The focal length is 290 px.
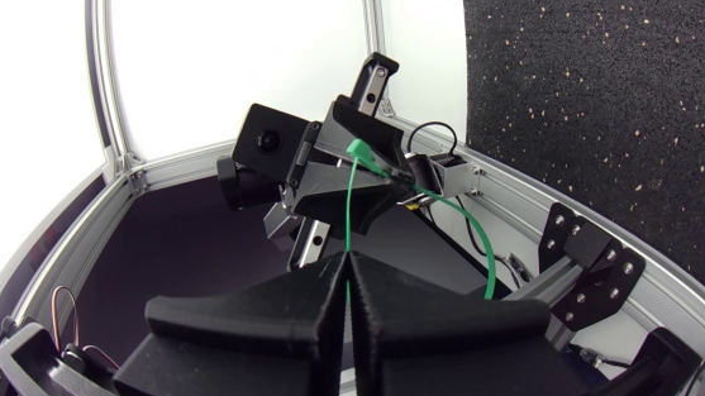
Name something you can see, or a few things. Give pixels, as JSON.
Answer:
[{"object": "green tie", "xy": [357, 149]}, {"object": "black speckled mat", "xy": [617, 95]}]

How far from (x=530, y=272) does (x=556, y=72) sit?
323 millimetres

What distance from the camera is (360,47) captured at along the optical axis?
28.62 inches

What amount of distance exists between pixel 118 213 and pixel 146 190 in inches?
5.35

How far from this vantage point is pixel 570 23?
8.67 inches

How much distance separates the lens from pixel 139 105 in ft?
1.92

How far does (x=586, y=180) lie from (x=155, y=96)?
90.8cm

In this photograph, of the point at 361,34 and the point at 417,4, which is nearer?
the point at 417,4

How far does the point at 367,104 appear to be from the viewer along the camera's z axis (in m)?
0.18

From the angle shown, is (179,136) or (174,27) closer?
(174,27)

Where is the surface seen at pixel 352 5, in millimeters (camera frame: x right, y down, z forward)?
(0, -528, 665)

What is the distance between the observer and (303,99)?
74.3 cm

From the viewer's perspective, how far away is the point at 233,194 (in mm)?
242

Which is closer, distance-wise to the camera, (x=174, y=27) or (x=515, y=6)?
(x=515, y=6)

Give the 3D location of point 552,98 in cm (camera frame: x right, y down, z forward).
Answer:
(26.1, -12.6, 29.1)

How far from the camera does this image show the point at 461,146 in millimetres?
506

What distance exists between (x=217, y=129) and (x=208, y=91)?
10.6 cm

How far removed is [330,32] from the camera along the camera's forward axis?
2.240 feet
